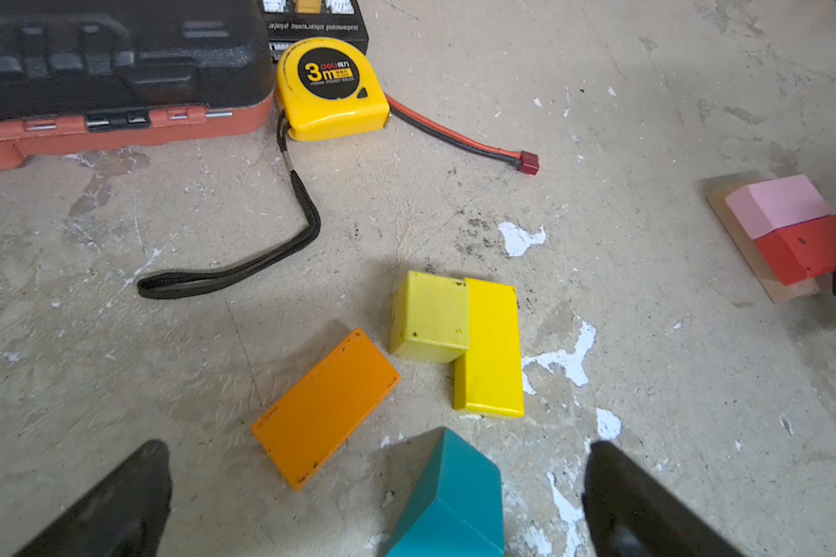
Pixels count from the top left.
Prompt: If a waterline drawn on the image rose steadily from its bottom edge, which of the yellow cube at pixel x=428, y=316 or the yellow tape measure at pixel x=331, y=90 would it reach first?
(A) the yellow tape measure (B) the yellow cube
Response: (B)

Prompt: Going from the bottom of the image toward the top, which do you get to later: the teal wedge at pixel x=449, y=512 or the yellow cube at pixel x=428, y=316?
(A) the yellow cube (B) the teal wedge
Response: (A)

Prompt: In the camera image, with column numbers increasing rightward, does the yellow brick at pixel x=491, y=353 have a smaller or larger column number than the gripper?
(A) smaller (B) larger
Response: (B)

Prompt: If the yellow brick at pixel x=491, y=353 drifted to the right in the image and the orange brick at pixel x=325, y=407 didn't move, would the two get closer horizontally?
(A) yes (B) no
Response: (B)

